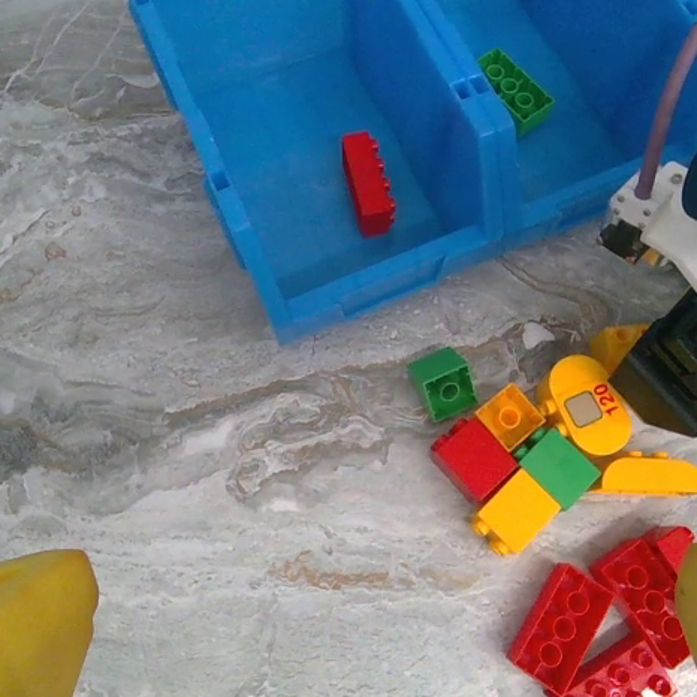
If the red lego at (x=558, y=628) should be pushed away from the small green brick at (x=438, y=374), do the fingers go on its right or left side in the camera image?
left
In which direction, left or right, would the red lego at (x=558, y=628) travel across the frame if it were brought toward the middle?
left
